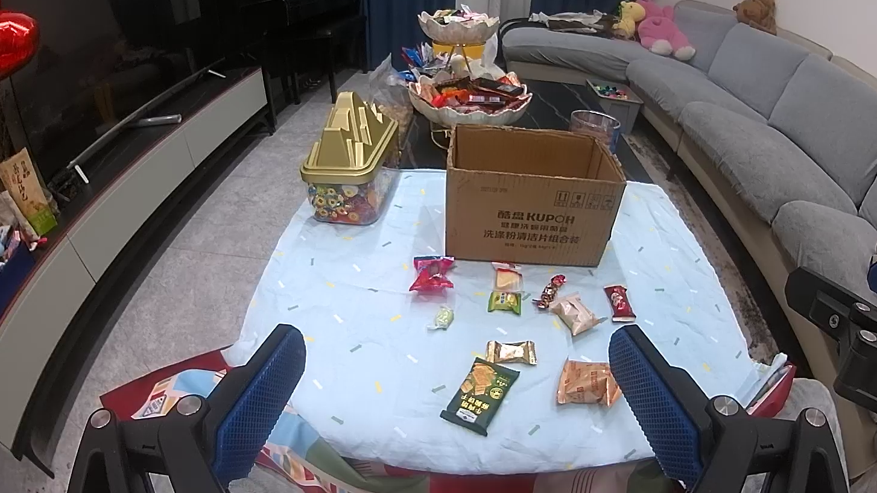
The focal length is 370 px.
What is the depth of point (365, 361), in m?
0.405
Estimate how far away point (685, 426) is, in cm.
6.2
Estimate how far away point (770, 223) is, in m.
0.832
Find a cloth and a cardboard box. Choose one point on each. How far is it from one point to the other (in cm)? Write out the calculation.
Cloth: at (382, 374), depth ≈ 39.3 cm
Cardboard box: at (526, 197), depth ≈ 46.3 cm
Gap in the image plane ≈ 26.8 cm
Depth gap = 46.3 - 39.3 = 7.0 cm
Distance = √(gap in the image plane² + depth gap²) = √(26.8² + 7.0²) = 27.7 cm
